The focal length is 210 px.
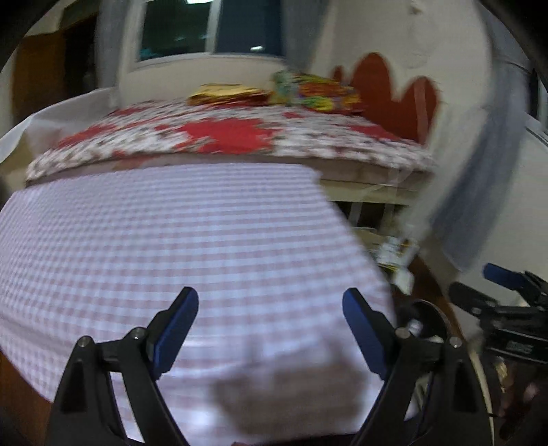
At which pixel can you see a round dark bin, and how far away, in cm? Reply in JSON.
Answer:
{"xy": [426, 321], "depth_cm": 52.3}

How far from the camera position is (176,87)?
1572mm

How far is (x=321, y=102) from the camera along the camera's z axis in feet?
3.947

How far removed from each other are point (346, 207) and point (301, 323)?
88.9cm

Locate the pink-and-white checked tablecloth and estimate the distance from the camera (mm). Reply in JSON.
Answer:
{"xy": [171, 240], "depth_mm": 346}

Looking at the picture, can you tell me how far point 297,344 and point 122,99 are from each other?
2510mm

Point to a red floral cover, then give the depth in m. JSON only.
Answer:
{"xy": [223, 137], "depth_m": 0.597}

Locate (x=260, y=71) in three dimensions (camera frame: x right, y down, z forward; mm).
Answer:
(-83, -1626, 1658)

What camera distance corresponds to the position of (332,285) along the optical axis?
303 mm

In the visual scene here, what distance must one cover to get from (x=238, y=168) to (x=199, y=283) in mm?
383

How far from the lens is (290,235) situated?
382 mm

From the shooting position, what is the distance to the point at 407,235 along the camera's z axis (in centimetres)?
100.6

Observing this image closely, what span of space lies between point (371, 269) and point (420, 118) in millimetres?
996

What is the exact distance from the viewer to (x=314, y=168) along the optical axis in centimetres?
69.4

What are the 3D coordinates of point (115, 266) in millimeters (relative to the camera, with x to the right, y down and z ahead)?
(-260, 57, 284)

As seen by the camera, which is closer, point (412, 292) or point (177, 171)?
point (177, 171)

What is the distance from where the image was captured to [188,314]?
0.094 m

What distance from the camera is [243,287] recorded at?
0.292m

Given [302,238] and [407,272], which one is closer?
[302,238]

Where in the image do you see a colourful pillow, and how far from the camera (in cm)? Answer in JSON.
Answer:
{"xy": [315, 91], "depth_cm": 119.4}

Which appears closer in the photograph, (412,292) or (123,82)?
(412,292)

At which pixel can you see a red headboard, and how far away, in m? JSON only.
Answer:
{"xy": [375, 89], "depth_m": 1.035}

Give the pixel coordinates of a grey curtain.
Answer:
(480,192)
